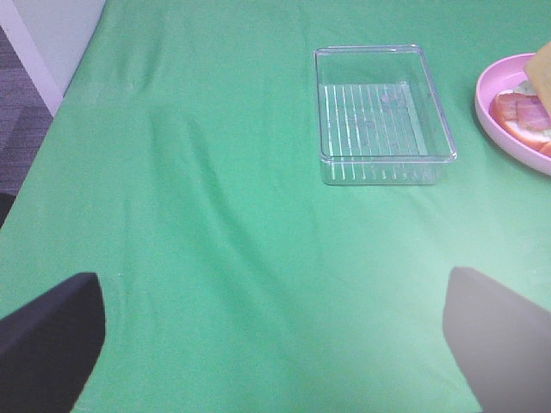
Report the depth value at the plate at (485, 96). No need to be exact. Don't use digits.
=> Fifty-two centimetres.
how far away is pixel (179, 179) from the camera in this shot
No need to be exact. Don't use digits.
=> Forty-seven centimetres.
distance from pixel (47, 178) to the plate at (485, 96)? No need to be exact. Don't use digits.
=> Fifty-two centimetres.
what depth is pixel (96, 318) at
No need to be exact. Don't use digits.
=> Twelve centimetres.
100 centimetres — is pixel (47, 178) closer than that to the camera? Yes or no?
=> Yes.
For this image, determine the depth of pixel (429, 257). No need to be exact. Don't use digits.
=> Forty centimetres.
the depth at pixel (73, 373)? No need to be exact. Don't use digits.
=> Ten centimetres.
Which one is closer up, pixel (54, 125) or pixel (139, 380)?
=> Pixel (139, 380).
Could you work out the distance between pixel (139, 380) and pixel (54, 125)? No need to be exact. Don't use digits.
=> Thirty-four centimetres.
